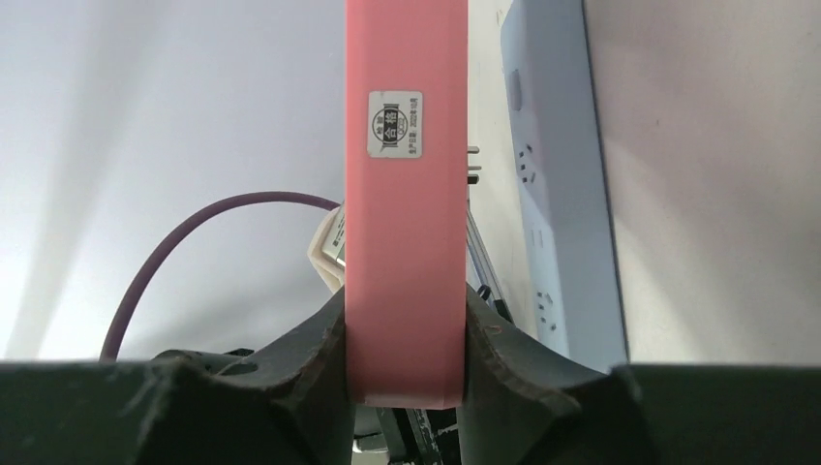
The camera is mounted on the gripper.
the white label located at column 394, row 106 width (real):
0.013 m
